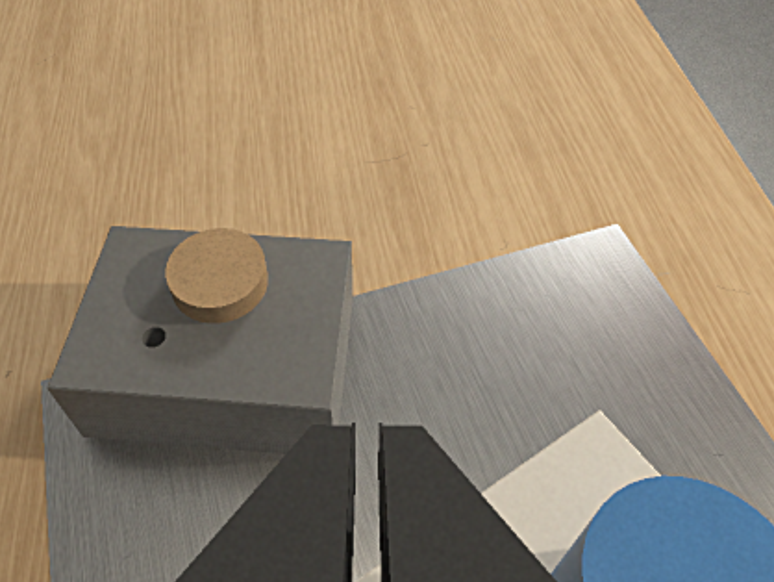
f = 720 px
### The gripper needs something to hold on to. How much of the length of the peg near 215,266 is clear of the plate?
1 cm

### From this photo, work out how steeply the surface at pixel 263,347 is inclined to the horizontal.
0 deg

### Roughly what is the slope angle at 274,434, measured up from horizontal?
90 deg

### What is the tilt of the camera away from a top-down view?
35 deg

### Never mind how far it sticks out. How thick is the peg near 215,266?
3 cm

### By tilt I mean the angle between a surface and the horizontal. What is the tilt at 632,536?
0 deg

